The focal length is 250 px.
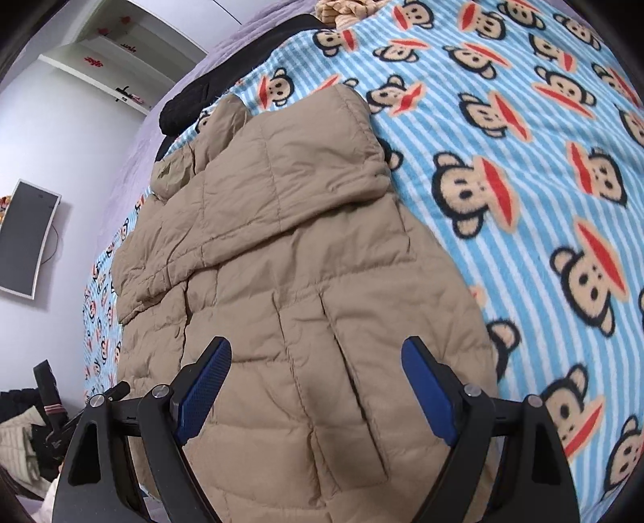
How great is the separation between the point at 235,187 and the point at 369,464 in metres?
0.279

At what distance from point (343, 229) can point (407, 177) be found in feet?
0.254

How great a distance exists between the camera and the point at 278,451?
14.8cm

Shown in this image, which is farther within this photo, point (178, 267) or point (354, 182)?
point (178, 267)

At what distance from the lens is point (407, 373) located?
99mm

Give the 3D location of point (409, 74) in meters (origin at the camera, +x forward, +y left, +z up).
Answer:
(0.212, -0.115, 0.246)

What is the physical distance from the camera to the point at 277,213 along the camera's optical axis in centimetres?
21.5

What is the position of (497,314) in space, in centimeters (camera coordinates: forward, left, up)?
(13.6, -12.6, -2.7)

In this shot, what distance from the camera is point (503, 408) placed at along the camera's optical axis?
0.058m

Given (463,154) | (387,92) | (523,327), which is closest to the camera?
(523,327)

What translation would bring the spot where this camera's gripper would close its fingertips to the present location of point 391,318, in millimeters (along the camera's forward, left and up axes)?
(24, -48, 8)

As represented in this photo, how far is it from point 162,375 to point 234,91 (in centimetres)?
48.8

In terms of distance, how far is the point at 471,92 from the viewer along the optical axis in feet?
0.567

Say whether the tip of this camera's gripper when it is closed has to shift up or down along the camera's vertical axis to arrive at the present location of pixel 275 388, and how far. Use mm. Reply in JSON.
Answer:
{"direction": "down", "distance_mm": 48}

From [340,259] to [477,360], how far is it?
0.400 feet

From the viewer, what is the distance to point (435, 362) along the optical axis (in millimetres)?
85

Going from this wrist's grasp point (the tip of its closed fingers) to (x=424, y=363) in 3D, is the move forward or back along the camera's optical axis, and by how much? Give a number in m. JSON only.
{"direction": "back", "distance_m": 0.043}

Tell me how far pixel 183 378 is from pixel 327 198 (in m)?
0.172

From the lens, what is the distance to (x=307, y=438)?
0.144 metres

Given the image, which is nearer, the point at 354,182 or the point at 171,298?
the point at 354,182

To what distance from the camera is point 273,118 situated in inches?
9.86

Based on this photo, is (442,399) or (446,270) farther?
(446,270)

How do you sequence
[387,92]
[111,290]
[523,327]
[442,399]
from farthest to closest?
[111,290]
[387,92]
[523,327]
[442,399]

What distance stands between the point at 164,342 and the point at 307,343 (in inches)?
8.46

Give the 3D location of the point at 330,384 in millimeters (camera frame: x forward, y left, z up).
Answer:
(152, -10, -72)

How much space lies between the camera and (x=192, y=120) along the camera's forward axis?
41.1 cm

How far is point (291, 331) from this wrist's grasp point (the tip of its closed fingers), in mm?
55
